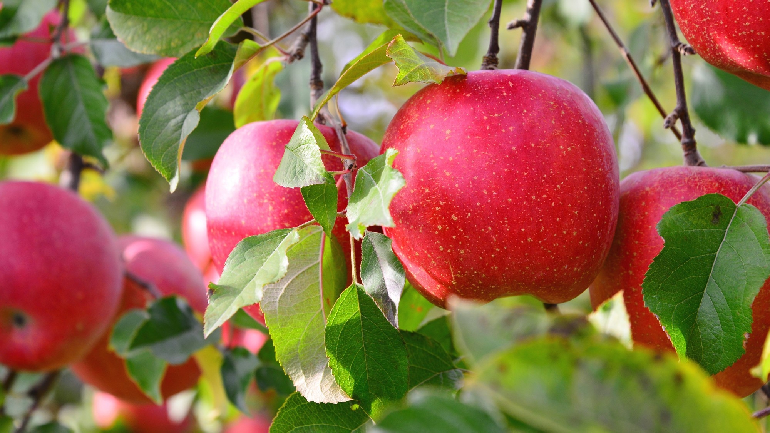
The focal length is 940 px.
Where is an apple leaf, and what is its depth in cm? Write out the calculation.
Pixel: (305, 313)
Edge pixels: (305, 397), (307, 227)
Size in the image = √((307 - 305)² + (397 - 227)²) = 170 px
True size ≈ 6.1 cm
Depth = focal length · true size / size in the image = 940 · 6.1 / 170 = 33.7 cm
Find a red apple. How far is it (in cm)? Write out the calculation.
Pixel: (502, 188)
Edge pixels: (486, 72), (518, 292)
Size in the image = √((518 - 486)² + (292 - 72)²) = 222 px
True size ≈ 7.8 cm
Depth = focal length · true size / size in the image = 940 · 7.8 / 222 = 33.0 cm
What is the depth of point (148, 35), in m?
0.392
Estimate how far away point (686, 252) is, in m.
0.327
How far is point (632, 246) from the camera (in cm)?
36.3
